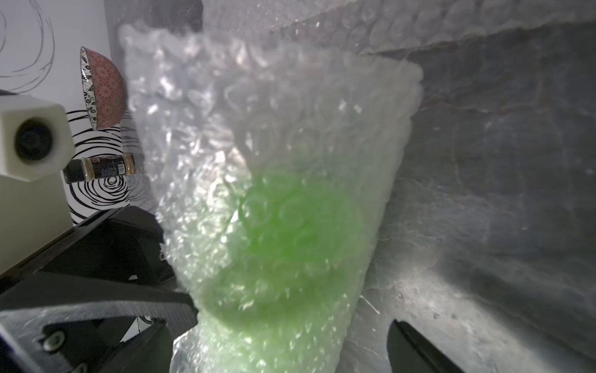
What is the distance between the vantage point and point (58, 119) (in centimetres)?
11.1

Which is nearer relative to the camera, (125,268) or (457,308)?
(457,308)

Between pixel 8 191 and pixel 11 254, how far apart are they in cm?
2.9

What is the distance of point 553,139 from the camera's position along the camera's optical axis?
0.282ft

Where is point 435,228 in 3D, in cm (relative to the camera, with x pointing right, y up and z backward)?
(6.1, -1.8, -11.2)

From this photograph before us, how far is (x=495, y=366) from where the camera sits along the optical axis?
104 millimetres

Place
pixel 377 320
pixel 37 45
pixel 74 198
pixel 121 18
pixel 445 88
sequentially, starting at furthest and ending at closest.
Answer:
pixel 74 198, pixel 37 45, pixel 121 18, pixel 377 320, pixel 445 88

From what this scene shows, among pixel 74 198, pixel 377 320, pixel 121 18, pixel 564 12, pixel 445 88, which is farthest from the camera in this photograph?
pixel 74 198

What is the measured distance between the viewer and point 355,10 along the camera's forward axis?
12.1 cm

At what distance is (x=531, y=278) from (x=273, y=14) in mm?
175

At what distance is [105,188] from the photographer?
21.66 inches

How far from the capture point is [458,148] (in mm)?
103

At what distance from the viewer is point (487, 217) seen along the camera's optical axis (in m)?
0.100

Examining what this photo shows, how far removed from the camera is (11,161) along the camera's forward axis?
0.093 m

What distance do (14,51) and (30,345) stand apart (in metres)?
0.594

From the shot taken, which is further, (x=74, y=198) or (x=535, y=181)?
(x=74, y=198)

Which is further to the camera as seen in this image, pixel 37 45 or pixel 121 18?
pixel 37 45

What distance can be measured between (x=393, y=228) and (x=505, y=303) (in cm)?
4.8

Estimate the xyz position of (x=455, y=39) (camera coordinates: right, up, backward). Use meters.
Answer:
(0.059, 0.052, -0.099)

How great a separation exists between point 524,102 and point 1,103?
20.3 centimetres

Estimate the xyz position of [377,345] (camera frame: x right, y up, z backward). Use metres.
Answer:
(0.045, -0.085, -0.139)

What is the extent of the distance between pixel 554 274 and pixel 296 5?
0.161m

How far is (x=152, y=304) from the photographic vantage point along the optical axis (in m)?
0.105
